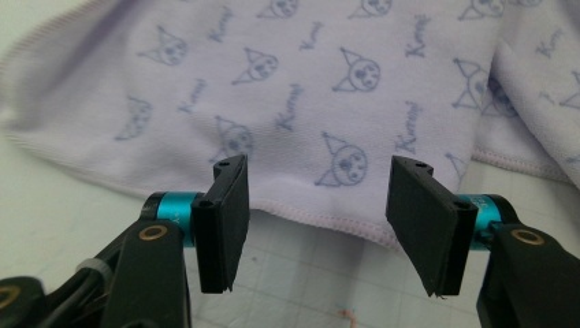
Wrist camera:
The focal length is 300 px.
Along the camera's viewing axis, the spot at pixel (x=348, y=290) is 0.147 meters out.
Between the spot at pixel (x=193, y=75) and the spot at pixel (x=80, y=254), the one that lies farther from the camera is the spot at pixel (x=193, y=75).
The distance between the lens and the spot at pixel (x=341, y=149) is 0.160 meters.
The depth of the spot at pixel (x=416, y=125) is 0.158 meters.
The cloth at pixel (x=308, y=82) lies at roughly 0.171 meters from the camera.
The distance from the cloth at pixel (x=308, y=82) to the spot at pixel (x=412, y=85) is 0.058 meters.
